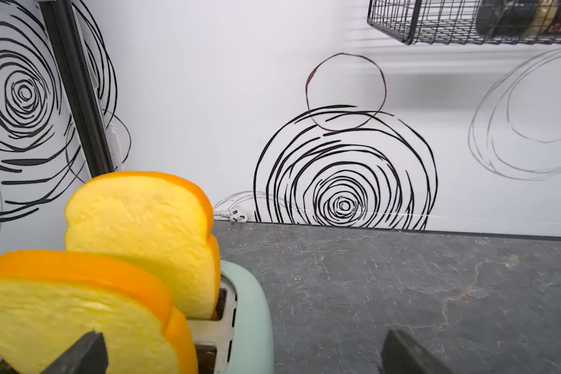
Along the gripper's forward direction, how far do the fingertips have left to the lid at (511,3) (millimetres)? ~213 millimetres
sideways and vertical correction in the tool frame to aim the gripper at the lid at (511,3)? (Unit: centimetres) 21.8 centimetres to the right, 9.1 centimetres up
